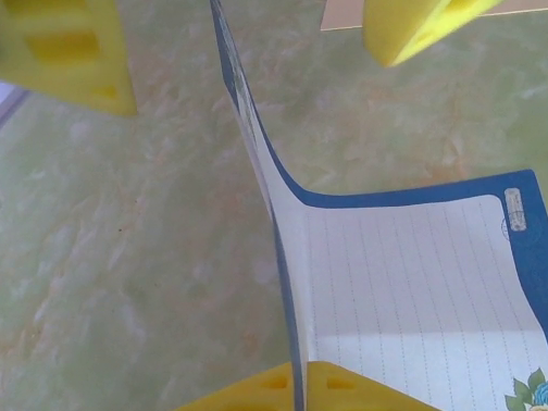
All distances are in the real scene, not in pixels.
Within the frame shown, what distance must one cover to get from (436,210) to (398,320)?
0.064m

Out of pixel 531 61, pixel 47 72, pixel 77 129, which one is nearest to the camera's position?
pixel 47 72

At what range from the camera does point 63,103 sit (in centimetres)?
39.5

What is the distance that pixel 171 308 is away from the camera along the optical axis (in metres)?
0.275

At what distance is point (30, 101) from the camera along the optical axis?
1.357 feet

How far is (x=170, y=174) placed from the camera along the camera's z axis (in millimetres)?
316

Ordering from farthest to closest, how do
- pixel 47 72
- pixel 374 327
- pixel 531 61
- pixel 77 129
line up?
pixel 77 129 > pixel 531 61 > pixel 374 327 > pixel 47 72

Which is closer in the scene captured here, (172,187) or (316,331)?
(316,331)

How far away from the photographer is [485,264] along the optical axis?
0.212m

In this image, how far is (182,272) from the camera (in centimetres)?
28.2

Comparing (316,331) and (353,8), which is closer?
(316,331)

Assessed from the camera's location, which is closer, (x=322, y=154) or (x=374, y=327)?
(x=374, y=327)

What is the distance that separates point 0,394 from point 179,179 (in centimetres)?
19.5

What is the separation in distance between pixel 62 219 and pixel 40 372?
0.113 m

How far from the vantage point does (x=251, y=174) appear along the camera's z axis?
288mm

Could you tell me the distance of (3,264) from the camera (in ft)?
1.145

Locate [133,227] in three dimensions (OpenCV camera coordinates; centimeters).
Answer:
(-10.0, 1.6, 31.1)

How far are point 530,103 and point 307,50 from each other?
0.498 feet

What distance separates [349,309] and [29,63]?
0.192 metres

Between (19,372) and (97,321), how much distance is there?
0.233 feet

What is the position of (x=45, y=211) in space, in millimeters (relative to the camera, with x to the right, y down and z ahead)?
(-183, 5, 352)

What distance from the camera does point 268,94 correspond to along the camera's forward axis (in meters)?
0.308

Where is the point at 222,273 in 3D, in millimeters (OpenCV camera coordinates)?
(-32, 43, 270)
